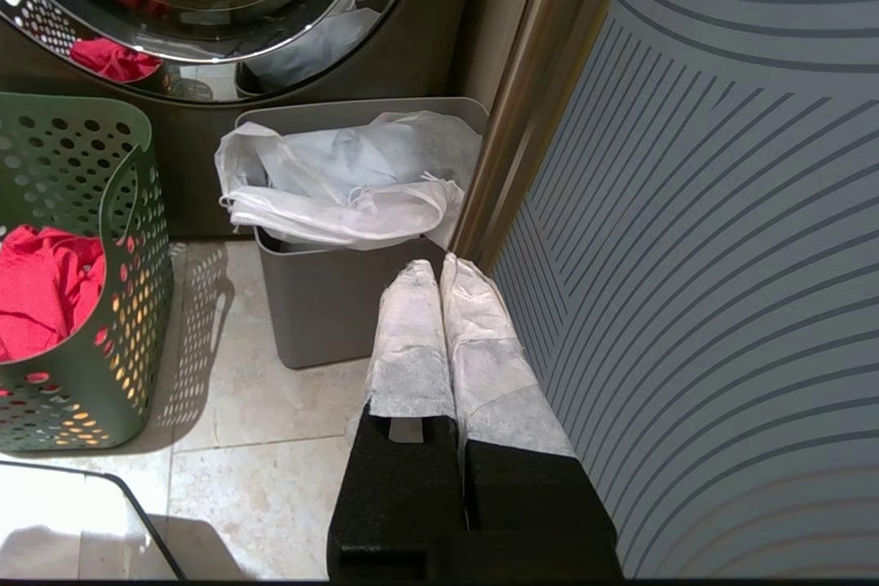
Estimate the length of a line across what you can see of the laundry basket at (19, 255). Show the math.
True size ≈ 44.5 cm
Edge pixels: (19, 94), (19, 450)
Size in pixels = 450 - 94 = 356 px
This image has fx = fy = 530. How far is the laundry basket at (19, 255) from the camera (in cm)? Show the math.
Distance from the camera = focal length * true size / size in pixels = 530 * 44.5 / 356 = 66.2 cm
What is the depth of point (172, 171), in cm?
80.3
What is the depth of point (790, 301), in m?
0.224
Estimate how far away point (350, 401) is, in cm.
80.3
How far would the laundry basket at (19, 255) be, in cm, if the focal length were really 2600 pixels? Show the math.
Distance from the camera = focal length * true size / size in pixels = 2600 * 44.5 / 356 = 325.0 cm
